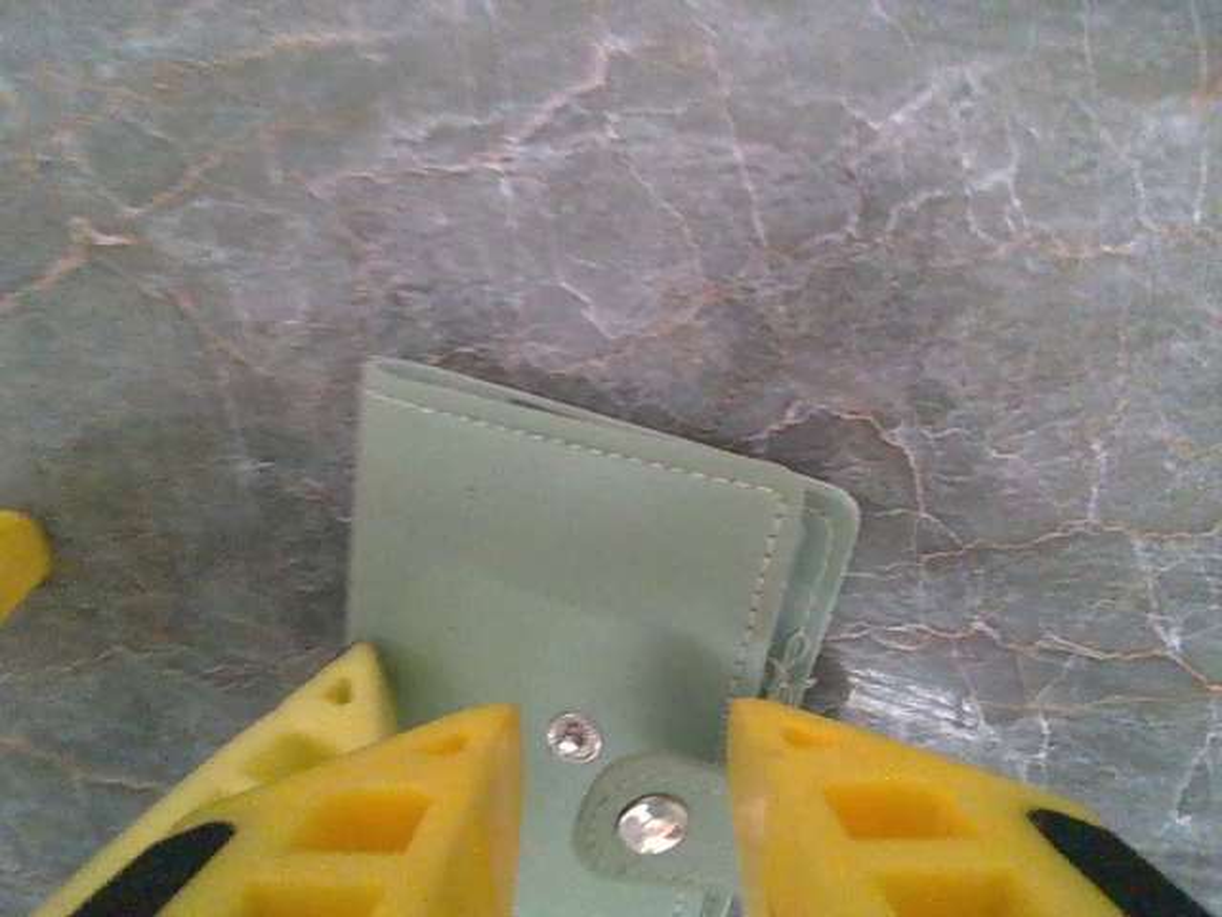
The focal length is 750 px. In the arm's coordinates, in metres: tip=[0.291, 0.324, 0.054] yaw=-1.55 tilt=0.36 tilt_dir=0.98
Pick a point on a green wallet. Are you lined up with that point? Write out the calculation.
Green wallet: at (558, 558)
Where the gripper would land: (669, 638)
Error right in the image: about -0.018 m
Error up in the image: about 0.012 m
Image right, in the arm's axes = (cos(yaw), sin(yaw)) = (cos(-1.55), sin(-1.55)) = (0.021, -1.000)
Image up, in the arm's axes = (-sin(yaw), cos(yaw)) = (1.000, 0.021)
Move = error right * image right + error up * image up = -0.018 * (0.021, -1.000) + 0.012 * (1.000, 0.021) = (0.012, 0.018) m
Target = tip + move = (0.291, 0.324) + (0.012, 0.018) = (0.303, 0.342) m
Distance to move = sqrt(0.012^2 + 0.018^2) = 0.022 m
Lined up (within 0.02 m)? 0.022 >= 0.02, so no
